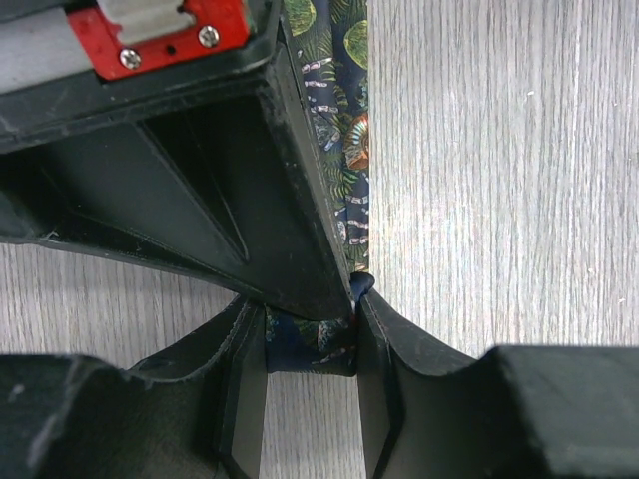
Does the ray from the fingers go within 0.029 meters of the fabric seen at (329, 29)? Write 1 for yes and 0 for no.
0

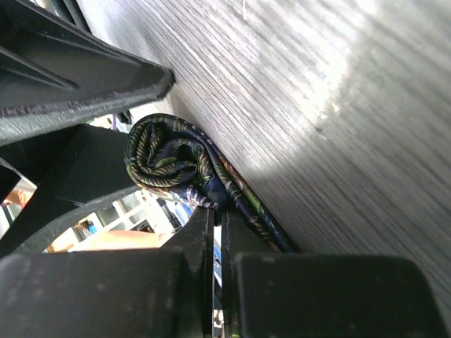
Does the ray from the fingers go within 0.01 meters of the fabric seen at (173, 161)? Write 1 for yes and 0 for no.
0

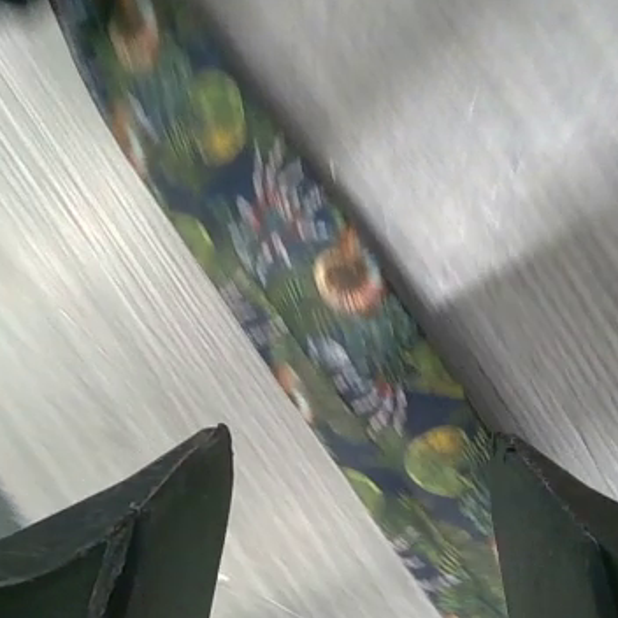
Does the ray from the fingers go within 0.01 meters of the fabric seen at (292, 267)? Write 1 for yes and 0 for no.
0

